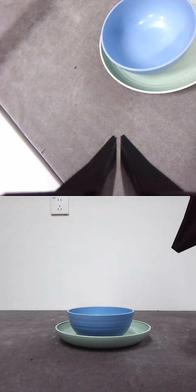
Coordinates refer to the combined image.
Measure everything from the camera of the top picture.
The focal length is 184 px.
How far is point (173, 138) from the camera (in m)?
0.26
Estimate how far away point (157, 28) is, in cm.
31.2
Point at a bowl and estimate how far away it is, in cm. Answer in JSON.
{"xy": [149, 33], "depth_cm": 31.5}
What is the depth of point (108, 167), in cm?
8.5
